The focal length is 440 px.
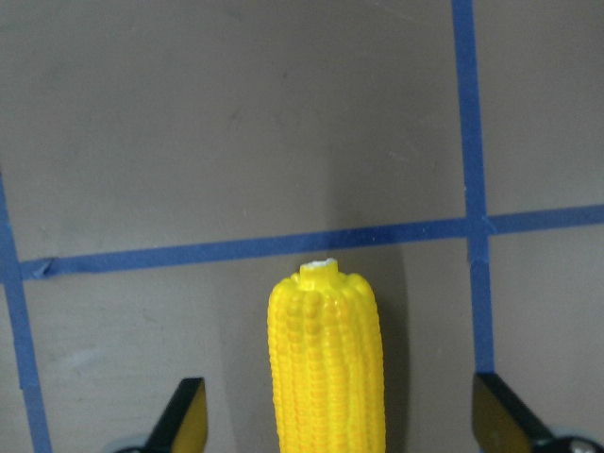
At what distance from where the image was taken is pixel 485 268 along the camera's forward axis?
0.219 metres

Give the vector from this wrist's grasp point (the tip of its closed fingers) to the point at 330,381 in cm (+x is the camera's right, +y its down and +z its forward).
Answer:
(-0.1, 0.5, 1.9)

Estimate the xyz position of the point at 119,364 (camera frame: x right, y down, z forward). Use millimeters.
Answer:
(-96, 71, 228)

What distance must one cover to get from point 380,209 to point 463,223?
0.136 ft

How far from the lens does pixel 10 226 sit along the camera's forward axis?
0.220m

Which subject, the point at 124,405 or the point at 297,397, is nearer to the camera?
the point at 297,397

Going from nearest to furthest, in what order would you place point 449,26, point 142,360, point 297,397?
1. point 297,397
2. point 449,26
3. point 142,360

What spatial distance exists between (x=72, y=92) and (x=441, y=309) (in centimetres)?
21.1

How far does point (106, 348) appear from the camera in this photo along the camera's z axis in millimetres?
227

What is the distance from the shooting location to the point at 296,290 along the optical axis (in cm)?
18.8

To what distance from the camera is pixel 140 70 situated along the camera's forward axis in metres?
0.209

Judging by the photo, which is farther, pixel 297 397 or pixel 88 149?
pixel 88 149

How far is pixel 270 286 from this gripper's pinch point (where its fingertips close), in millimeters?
73

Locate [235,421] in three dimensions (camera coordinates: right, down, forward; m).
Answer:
(-0.036, 0.102, 0.231)

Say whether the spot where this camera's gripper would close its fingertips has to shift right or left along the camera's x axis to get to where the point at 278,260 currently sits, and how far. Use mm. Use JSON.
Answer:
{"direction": "left", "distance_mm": 24}

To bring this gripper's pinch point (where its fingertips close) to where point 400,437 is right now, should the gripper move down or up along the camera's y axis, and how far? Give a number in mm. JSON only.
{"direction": "down", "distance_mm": 53}

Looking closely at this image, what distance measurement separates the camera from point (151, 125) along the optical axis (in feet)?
0.698

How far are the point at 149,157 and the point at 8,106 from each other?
0.238ft

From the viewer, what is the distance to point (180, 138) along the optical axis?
21.3 centimetres

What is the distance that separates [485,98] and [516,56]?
24 millimetres

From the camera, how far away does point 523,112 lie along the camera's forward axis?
20.9 centimetres

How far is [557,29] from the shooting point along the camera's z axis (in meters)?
0.204

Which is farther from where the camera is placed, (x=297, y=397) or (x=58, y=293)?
(x=58, y=293)

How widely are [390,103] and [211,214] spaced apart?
102 mm

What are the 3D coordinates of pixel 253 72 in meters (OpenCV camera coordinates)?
(-0.024, -0.074, 0.209)

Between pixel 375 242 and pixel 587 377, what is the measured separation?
13.2 centimetres

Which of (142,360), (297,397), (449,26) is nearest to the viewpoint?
(297,397)
